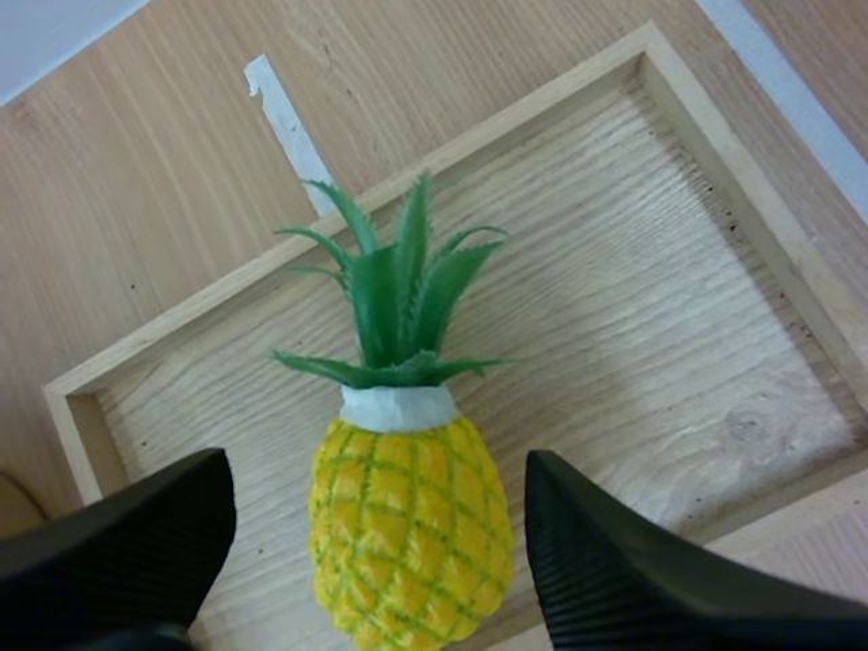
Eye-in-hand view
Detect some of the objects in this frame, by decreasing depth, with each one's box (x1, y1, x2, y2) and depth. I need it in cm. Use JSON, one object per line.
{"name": "wooden tray", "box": [46, 26, 868, 650], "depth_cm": 17.5}
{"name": "yellow toy pineapple", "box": [274, 175, 514, 651], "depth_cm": 13.0}

